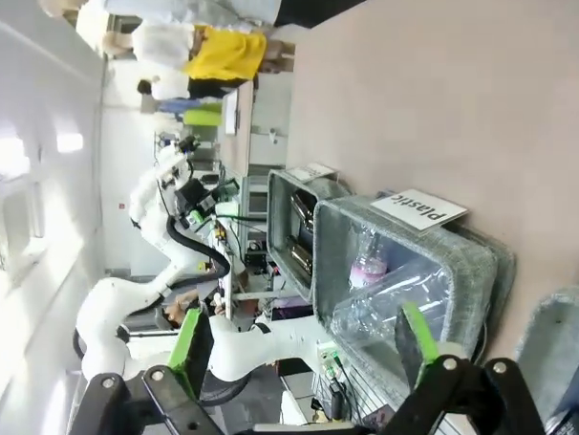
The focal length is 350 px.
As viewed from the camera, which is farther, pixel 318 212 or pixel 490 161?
pixel 318 212

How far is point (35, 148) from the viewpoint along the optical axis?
2.619m

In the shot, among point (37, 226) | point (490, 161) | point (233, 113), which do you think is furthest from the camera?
point (37, 226)

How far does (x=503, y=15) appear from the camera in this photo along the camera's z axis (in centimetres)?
28.7

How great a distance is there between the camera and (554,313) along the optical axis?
0.227 meters

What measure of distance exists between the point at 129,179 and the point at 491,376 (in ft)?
18.311

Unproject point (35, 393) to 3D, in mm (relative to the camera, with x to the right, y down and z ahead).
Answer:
(-2262, 1547, 2189)

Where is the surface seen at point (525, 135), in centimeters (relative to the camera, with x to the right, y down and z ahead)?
(24.1, -8.5, 29.0)

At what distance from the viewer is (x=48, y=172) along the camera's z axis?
2928 millimetres

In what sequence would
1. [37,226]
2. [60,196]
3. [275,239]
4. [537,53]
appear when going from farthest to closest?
1. [60,196]
2. [37,226]
3. [275,239]
4. [537,53]

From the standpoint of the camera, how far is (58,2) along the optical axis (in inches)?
31.69

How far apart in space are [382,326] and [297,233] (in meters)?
0.434

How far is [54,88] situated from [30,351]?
8.679 ft

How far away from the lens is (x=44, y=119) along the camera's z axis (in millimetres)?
2768

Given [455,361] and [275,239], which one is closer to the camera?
[455,361]

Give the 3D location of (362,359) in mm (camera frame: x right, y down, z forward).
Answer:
(106, 207, 468)

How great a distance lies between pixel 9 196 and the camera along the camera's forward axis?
2.126 m

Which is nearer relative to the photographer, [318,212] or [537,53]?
[537,53]

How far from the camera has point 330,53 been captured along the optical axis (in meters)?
0.701

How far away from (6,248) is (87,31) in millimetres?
3180

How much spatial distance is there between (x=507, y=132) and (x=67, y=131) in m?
4.299

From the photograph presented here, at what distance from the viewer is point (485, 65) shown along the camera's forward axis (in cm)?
32.8

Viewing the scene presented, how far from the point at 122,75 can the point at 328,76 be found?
5.070 meters
